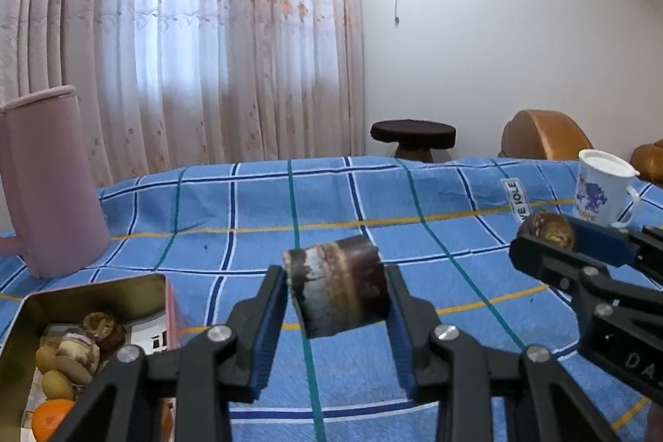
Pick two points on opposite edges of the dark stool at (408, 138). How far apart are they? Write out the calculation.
Actual span ≈ 58.1 cm
Edge pixels: (370, 133), (454, 145)
Span in the image = √((454 - 370)² + (145 - 133)²) = 85 px
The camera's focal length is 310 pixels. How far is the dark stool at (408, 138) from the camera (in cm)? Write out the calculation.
Distance from the camera = focal length · actual span / span in the image = 310 · 58.1 / 85 = 211.9 cm
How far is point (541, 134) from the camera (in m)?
1.14
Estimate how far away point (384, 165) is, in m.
0.41
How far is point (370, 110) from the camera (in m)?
2.56
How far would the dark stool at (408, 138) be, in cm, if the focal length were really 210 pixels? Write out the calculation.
Distance from the camera = focal length · actual span / span in the image = 210 · 58.1 / 85 = 143.5 cm
